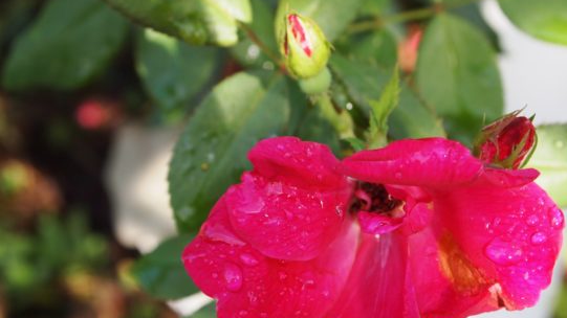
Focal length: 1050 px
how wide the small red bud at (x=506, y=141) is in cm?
1.0
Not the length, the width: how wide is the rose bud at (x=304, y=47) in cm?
0.9
